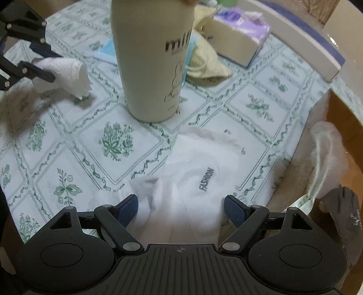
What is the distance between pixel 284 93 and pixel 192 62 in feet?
0.55

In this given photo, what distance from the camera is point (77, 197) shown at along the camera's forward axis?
15.6cm

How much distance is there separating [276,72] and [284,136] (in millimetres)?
146

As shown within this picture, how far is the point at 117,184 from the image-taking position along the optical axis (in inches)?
6.49

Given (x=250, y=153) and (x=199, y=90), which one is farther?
(x=199, y=90)

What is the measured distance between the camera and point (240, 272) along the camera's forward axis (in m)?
0.04

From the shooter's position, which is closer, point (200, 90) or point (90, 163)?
point (90, 163)

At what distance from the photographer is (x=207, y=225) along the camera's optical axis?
0.514ft

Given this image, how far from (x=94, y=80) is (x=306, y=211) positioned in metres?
0.30

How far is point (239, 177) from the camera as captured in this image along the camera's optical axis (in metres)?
0.18

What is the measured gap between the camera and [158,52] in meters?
0.11

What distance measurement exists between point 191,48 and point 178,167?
15.1cm

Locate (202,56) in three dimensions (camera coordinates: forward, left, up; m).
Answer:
(0.194, -0.028, 0.133)

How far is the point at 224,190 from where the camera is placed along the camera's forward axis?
171 mm

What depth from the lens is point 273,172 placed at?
0.18 metres

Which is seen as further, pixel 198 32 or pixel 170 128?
pixel 198 32

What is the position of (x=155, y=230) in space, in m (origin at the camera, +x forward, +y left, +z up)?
(0.151, 0.024, -0.070)
